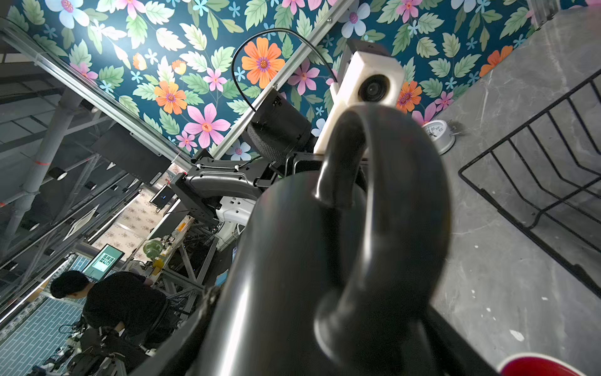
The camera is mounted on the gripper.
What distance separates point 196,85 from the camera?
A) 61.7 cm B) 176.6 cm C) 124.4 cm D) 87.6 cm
A
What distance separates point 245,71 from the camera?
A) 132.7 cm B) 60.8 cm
B
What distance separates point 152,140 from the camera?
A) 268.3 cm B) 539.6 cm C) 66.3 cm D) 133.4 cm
C
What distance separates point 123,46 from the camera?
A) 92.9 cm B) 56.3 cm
B
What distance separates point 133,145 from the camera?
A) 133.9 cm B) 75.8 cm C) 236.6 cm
B
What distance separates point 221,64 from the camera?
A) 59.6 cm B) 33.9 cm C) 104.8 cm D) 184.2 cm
A
